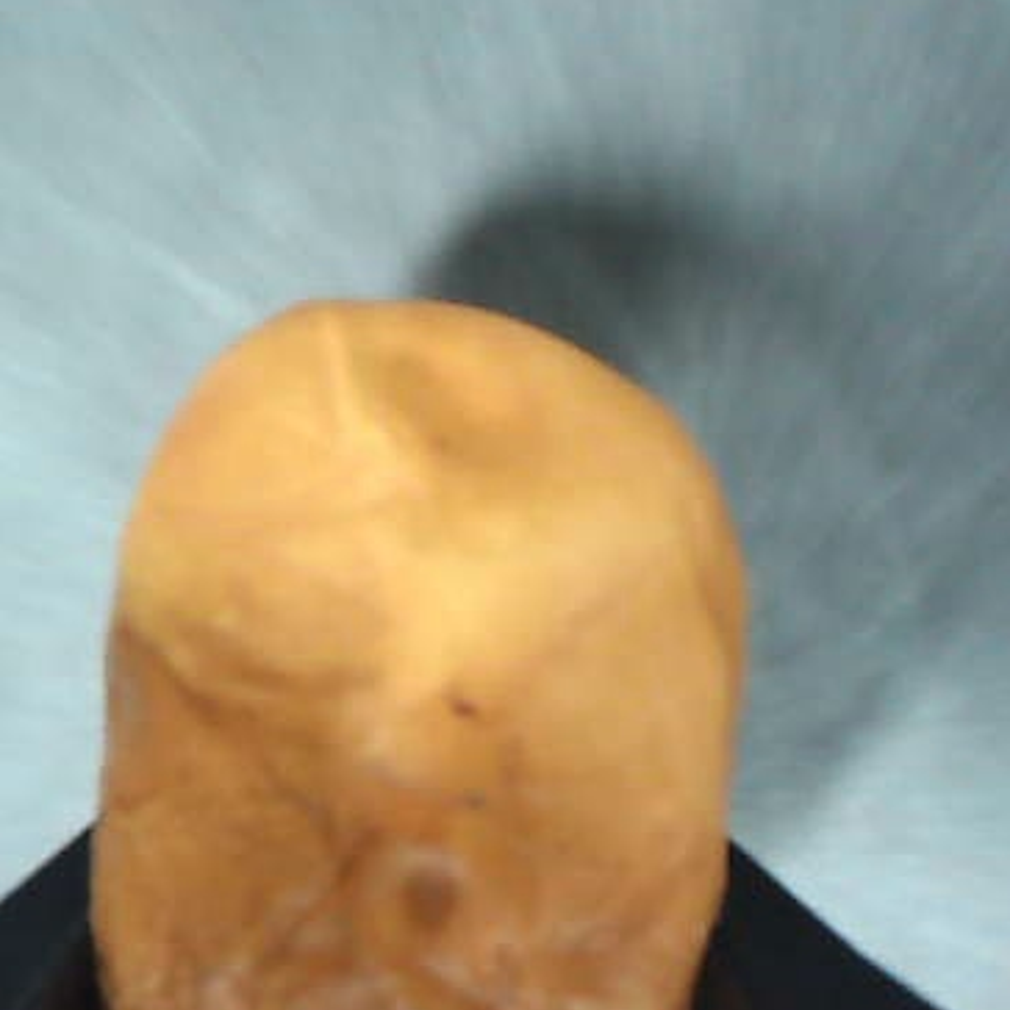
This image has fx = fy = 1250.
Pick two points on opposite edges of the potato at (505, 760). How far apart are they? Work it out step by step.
True span ≈ 4.4 cm
Opposite edges: (105, 732), (728, 777)
Span in pixels = √((728 − 105)² + (777 − 732)²) = 625 px
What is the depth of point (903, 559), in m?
0.14
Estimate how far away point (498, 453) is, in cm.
9.0
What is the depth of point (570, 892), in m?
0.08
